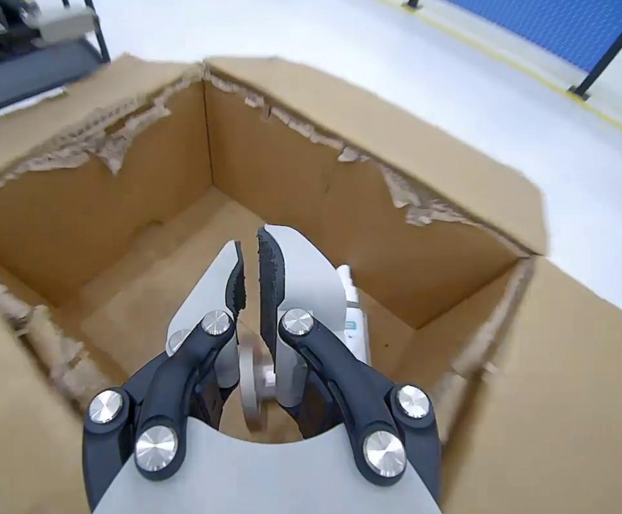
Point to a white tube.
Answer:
[354,311]

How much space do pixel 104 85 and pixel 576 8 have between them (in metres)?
2.833

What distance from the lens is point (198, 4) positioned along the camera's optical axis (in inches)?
77.94

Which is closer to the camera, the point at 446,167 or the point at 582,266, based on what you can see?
the point at 446,167

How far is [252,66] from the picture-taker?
0.276m

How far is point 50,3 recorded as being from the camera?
174.0 centimetres

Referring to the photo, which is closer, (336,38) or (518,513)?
(518,513)

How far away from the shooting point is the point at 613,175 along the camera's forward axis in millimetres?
1671

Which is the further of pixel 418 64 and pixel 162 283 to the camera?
pixel 418 64

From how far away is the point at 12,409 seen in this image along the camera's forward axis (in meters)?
0.124

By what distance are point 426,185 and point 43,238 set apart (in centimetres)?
30.2

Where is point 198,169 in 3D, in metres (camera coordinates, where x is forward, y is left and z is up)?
(0.350, 0.134, 0.100)

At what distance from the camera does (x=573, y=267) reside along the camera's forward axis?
1.310 m

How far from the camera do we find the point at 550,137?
5.753 ft

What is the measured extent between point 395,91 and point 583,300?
1.840 meters

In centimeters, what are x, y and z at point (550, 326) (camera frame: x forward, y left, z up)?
(18.8, -13.9, -4.1)

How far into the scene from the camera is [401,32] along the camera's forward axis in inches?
84.19

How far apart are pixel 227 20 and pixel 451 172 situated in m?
2.331
